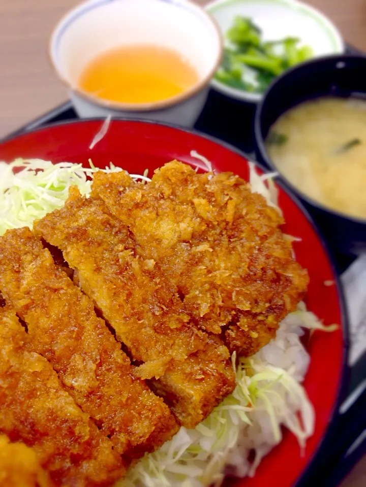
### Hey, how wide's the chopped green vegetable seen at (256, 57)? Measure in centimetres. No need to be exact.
6 cm.

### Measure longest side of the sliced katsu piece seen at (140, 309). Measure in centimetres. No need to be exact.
10 cm.

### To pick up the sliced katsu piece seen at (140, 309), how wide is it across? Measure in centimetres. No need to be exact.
3 cm.

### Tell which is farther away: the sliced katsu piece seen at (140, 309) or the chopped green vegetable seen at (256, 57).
The chopped green vegetable.

